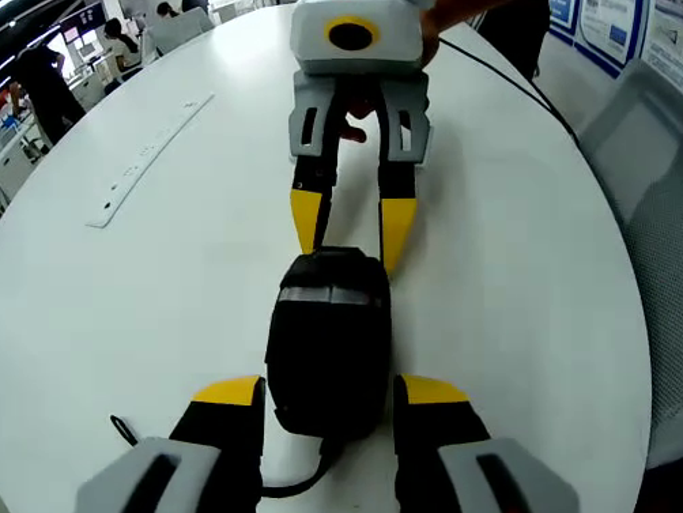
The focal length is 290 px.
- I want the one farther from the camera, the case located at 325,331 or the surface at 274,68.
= surface at 274,68
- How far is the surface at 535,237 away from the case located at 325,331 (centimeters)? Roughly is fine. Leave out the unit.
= 21
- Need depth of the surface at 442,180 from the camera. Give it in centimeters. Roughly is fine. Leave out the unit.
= 24
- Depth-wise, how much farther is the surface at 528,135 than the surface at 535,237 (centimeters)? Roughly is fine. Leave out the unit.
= 8
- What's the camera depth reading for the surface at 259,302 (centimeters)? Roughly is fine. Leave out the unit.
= 19
